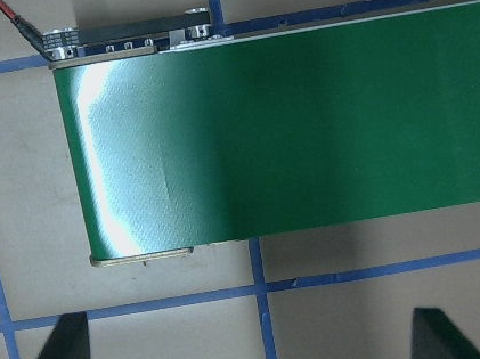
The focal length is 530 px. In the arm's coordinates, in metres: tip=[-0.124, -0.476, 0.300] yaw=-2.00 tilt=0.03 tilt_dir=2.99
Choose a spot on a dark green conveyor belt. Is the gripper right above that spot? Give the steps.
Dark green conveyor belt: at (431, 108)
Where the gripper would land: (220, 164)
Gap right in the picture ~ 0.155 m
Gap up in the picture ~ 0.038 m
Picture right, in the arm's axes = (cos(yaw), sin(yaw)) = (cos(-2.00), sin(-2.00)) = (-0.416, -0.909)
Picture up, in the arm's axes = (-sin(yaw), cos(yaw)) = (0.909, -0.416)
Move = gap right * picture right + gap up * picture up = 0.155 * (-0.416, -0.909) + 0.038 * (0.909, -0.416) = (-0.030, -0.157) m
Target = tip + move = (-0.124, -0.476) + (-0.030, -0.157) = (-0.154, -0.633) m
Length of the move = sqrt((-0.030)**2 + (-0.157)**2) = 0.160 m
Lined up (within 0.02 m)? 0.160 >= 0.02, so no
